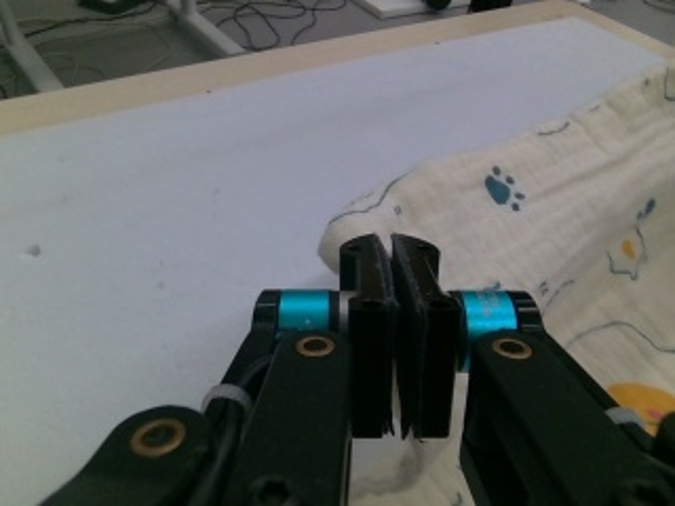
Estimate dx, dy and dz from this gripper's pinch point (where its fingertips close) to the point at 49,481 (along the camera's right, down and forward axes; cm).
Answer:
(-9.9, 6.3, 2.7)

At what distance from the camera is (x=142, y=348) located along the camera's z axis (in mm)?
173

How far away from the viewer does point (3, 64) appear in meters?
1.47

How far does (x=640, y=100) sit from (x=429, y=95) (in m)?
0.14

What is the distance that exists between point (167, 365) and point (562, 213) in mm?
162

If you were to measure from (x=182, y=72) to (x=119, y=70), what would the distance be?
1.43m

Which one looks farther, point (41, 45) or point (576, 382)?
point (41, 45)

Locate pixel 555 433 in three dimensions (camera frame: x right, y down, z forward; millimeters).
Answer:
(26, 22, 55)

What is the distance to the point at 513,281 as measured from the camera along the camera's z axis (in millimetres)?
164

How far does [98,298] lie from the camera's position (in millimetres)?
185

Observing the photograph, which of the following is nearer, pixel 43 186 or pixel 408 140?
pixel 43 186

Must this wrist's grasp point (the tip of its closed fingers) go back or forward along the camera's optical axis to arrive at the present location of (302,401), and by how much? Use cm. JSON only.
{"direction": "back", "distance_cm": 5.4}

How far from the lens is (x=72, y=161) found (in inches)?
9.40

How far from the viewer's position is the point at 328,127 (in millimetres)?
283

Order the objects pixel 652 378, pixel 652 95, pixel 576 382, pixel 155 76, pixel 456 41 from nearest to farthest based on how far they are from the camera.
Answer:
pixel 576 382
pixel 652 378
pixel 652 95
pixel 155 76
pixel 456 41

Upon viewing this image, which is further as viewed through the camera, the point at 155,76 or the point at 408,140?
the point at 155,76

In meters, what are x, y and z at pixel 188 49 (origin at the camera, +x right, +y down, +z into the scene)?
(-0.542, -0.742, 1.665)

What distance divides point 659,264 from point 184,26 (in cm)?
186.6

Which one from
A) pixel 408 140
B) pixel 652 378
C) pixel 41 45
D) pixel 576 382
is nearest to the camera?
pixel 576 382

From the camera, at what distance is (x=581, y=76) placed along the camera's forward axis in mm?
371

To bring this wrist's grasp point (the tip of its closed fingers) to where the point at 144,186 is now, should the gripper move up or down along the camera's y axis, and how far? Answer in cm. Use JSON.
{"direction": "up", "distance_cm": 4.1}

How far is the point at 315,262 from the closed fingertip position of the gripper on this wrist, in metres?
0.10

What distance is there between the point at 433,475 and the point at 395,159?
17.6 centimetres

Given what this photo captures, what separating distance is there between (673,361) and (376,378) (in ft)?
0.58

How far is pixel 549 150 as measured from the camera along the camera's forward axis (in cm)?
18.5

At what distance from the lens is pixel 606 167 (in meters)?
0.19

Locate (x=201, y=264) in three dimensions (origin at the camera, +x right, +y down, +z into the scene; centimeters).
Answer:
(-6.0, 0.5, 20.2)
